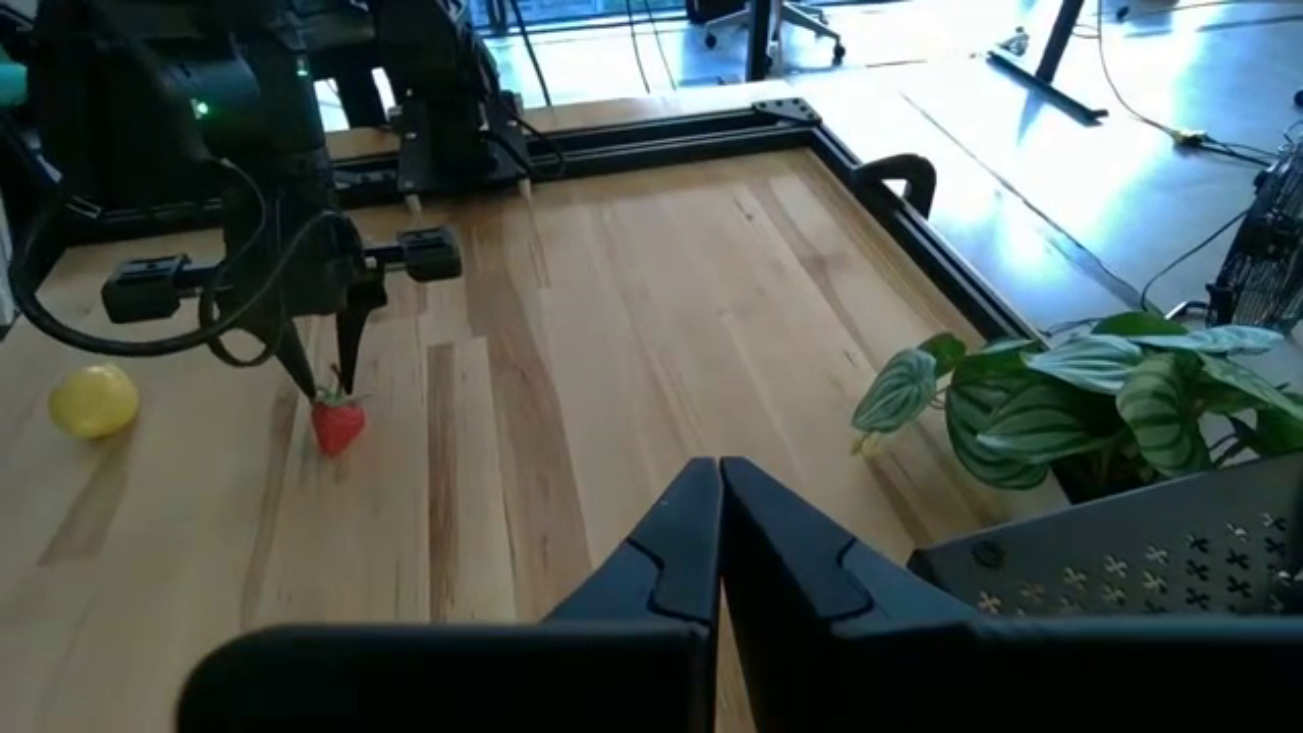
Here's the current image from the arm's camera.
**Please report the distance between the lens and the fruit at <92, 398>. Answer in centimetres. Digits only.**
41.0

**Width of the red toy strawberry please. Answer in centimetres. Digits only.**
3.3

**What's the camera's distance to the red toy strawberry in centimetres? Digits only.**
41.2

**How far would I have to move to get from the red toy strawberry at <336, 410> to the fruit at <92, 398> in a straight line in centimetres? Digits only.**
15.5

